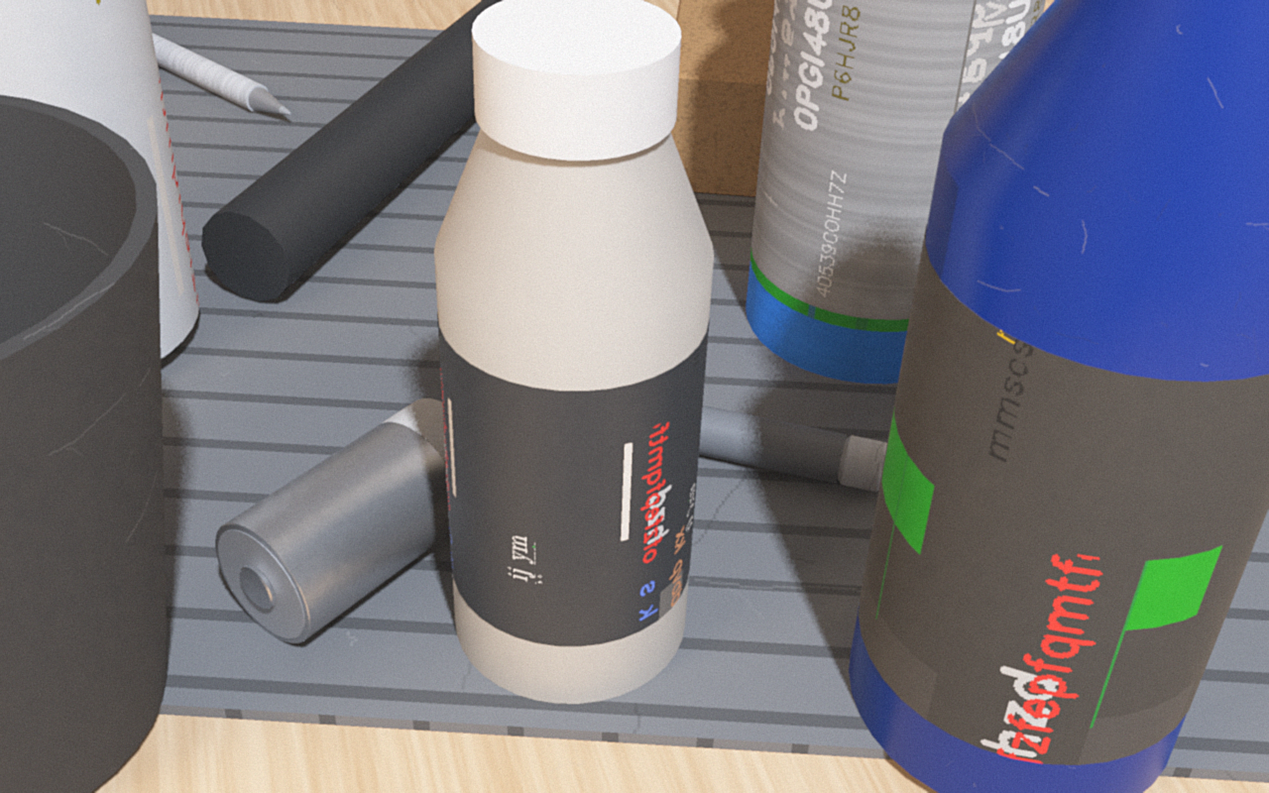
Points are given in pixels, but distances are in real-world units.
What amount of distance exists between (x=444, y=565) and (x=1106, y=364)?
0.481 feet

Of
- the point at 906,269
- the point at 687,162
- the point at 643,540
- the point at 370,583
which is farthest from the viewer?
the point at 687,162

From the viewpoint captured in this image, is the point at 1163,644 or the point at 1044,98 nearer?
the point at 1044,98

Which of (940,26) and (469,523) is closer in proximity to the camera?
(469,523)

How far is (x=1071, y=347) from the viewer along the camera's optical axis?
0.635 feet

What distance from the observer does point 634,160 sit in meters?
0.211

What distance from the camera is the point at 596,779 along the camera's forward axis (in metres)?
0.255

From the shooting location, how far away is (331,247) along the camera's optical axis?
1.269 ft

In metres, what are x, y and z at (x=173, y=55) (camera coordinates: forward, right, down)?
(0.460, -0.146, -0.108)

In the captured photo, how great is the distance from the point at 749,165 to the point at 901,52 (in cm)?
11.5

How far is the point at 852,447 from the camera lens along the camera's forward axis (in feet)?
1.017

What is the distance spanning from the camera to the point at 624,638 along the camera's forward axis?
0.847 ft

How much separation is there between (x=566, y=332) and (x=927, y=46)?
122 millimetres

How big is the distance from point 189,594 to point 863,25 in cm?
17.5

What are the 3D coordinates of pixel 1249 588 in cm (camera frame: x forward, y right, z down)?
(29.5, 12.4, 3.9)

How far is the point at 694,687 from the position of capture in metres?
0.269

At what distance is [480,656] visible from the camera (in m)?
0.267

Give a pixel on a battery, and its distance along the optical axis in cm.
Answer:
(340, 525), 26.7 cm
